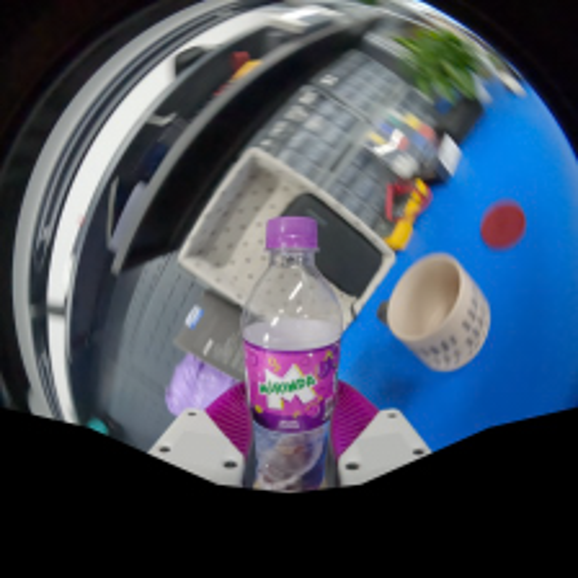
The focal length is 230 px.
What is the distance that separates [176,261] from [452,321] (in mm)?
681

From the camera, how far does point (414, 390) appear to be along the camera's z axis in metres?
0.221

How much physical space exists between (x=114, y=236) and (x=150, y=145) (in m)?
0.239

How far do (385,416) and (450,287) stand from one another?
185mm

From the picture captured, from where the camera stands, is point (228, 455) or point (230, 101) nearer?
point (228, 455)

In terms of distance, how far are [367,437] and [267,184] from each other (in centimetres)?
45.0

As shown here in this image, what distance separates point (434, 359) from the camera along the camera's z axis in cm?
17.5

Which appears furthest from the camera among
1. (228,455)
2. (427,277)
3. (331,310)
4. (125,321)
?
(125,321)

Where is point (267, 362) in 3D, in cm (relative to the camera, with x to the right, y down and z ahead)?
(-1.0, 3.4, 10.0)

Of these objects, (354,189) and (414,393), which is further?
(354,189)

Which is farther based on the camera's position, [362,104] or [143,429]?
[143,429]

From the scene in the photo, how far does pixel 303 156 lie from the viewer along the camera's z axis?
439mm

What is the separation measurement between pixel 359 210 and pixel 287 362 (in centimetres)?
46.6

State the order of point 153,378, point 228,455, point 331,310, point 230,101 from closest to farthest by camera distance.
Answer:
point 228,455
point 331,310
point 230,101
point 153,378

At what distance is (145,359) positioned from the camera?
69.7 centimetres

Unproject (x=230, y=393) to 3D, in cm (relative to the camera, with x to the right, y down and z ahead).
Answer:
(-3.4, 6.1, 11.8)

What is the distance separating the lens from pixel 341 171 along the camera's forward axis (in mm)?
454

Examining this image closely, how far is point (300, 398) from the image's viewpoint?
3.93 inches

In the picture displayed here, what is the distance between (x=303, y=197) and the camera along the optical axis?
0.370 m

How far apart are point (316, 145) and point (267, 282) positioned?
46.2 centimetres

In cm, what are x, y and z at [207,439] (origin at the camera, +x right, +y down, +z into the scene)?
(-3.4, 6.3, 7.3)

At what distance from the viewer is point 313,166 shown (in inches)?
17.59

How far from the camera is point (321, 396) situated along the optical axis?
10.4 centimetres
